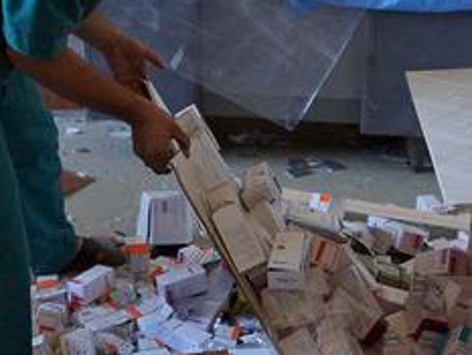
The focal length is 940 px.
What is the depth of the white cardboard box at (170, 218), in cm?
261.7
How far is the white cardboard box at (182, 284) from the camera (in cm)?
231.8
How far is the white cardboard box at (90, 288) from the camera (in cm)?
235.5
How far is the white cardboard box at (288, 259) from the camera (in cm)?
180.4
